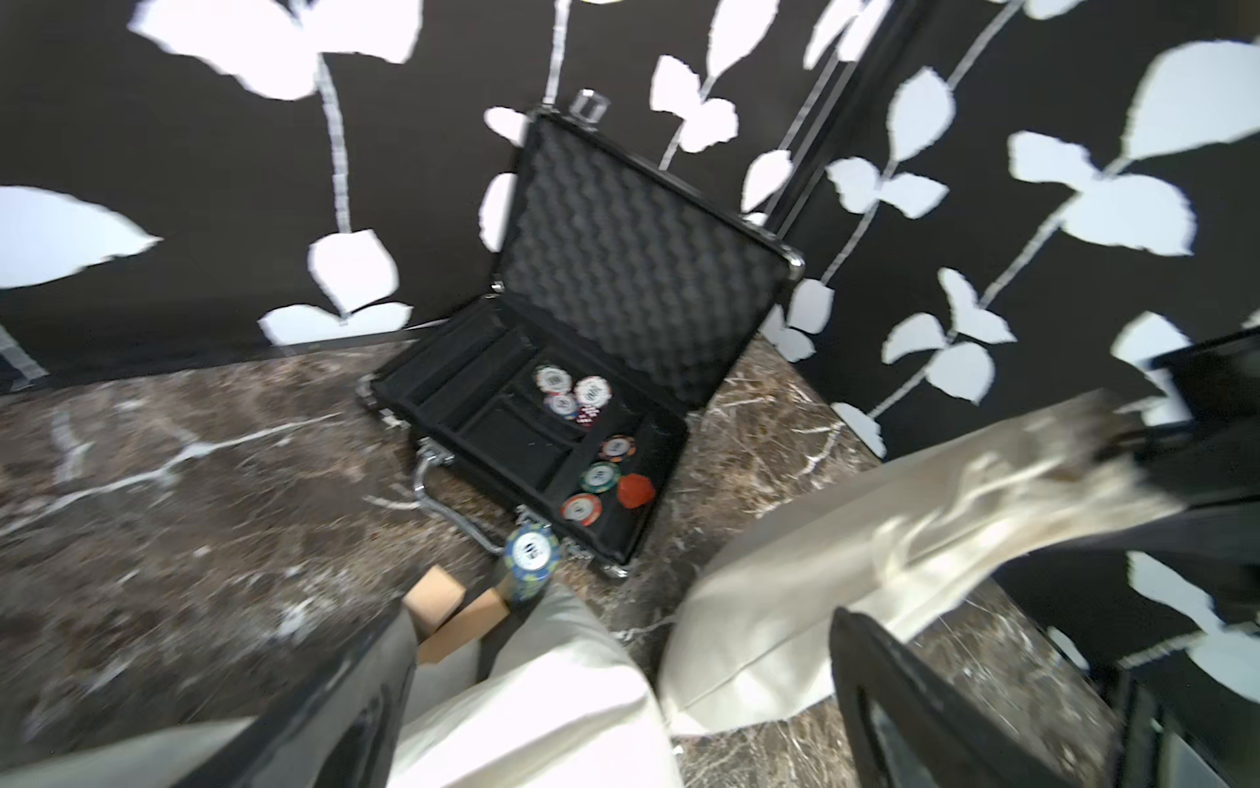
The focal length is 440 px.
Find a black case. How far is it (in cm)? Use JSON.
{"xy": [636, 283], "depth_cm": 48.7}
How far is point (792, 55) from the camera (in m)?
0.577
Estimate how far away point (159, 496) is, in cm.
32.7
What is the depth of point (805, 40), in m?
0.573
